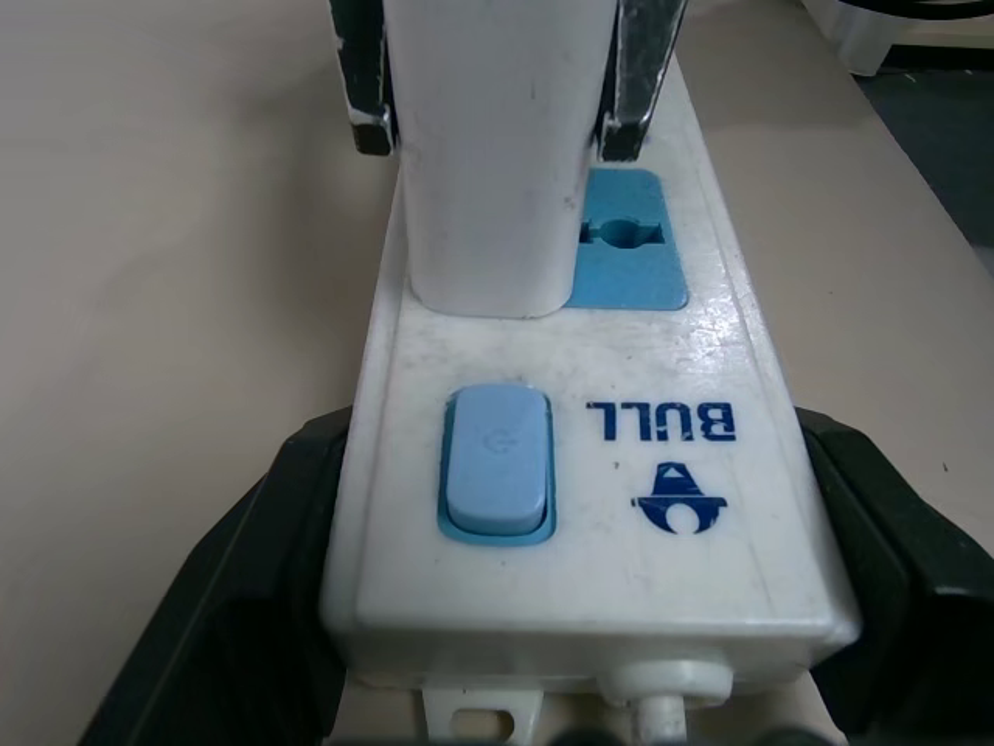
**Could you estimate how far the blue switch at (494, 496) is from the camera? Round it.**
The blue switch at (494, 496) sits about 3 inches away.

